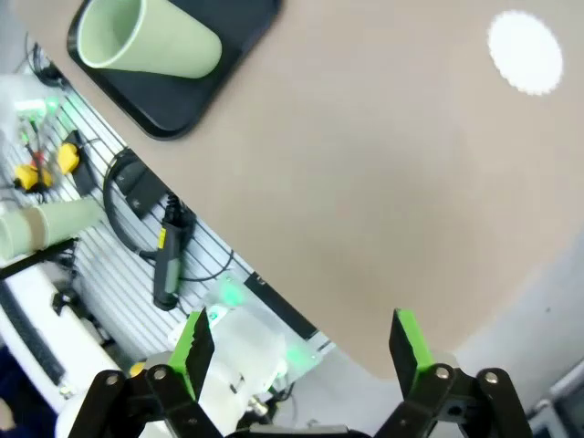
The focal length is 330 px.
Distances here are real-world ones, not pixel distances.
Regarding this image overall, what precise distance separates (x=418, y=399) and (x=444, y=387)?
0.010 m

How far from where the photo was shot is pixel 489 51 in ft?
0.901

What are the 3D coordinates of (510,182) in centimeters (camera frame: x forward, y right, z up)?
(30.4, 23.7, 5.0)

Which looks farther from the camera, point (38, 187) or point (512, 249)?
point (38, 187)

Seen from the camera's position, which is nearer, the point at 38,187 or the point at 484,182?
the point at 484,182

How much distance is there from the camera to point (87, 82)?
1.351 feet

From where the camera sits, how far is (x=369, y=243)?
1.188 ft

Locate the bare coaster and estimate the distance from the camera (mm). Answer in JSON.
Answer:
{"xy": [526, 50], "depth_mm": 260}

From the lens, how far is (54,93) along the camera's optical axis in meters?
0.594

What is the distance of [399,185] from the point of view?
1.111ft

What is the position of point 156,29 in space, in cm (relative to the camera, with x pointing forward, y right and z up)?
(22.5, -11.5, 16.7)

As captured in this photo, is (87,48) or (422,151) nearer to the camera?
(87,48)

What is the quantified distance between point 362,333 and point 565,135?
13.57 inches

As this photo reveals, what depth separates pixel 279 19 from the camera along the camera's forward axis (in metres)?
0.326

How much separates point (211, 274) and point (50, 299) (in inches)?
20.32

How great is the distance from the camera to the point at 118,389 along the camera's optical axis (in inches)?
3.21

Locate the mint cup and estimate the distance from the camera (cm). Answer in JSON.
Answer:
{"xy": [150, 41], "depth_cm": 22.8}

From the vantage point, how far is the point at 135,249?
0.628 m

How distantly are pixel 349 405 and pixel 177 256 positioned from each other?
3.996ft
